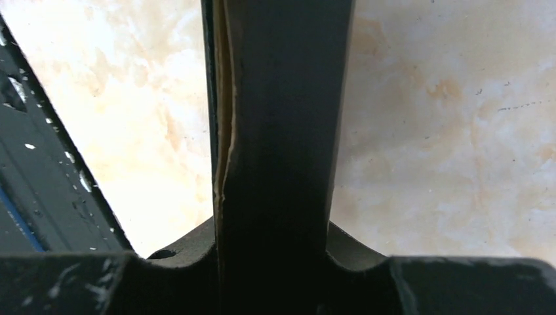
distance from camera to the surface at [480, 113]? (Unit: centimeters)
14 centimeters
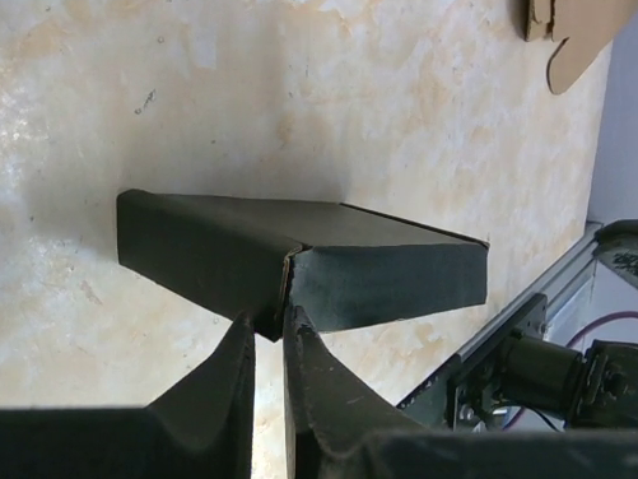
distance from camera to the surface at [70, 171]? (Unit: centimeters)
17 centimeters
